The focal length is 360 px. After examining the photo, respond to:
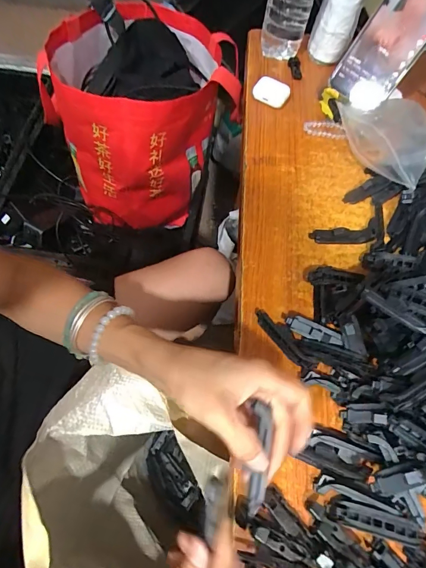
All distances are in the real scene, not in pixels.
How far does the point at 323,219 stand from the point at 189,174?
0.354 meters

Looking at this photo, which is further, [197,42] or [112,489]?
[197,42]

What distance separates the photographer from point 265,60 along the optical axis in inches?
22.69

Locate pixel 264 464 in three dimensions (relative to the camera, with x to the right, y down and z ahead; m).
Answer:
(0.035, 0.125, 0.251)

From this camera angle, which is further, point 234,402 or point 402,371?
point 402,371

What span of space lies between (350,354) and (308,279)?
0.303ft

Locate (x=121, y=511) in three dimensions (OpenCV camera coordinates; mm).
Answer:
(-137, 339, 541)

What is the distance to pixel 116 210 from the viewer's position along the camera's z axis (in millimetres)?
737

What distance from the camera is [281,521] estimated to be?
0.951ft

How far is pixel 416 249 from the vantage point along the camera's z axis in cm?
40.5

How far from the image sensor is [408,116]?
479mm

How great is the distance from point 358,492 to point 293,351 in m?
0.126

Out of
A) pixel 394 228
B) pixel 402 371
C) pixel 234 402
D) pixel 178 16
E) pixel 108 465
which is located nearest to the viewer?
pixel 234 402

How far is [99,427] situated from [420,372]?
333 mm

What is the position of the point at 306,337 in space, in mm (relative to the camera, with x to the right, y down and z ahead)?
(94, 54, 365)

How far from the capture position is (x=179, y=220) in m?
0.818

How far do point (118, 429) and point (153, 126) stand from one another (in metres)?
0.433

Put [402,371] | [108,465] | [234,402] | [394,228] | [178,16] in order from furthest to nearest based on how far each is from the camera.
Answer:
[178,16], [108,465], [394,228], [402,371], [234,402]

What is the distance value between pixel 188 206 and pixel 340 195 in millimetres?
372

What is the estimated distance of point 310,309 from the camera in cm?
39.1

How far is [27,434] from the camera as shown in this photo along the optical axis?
1.273 ft

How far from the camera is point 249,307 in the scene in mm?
384

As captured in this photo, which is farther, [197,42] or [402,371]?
[197,42]
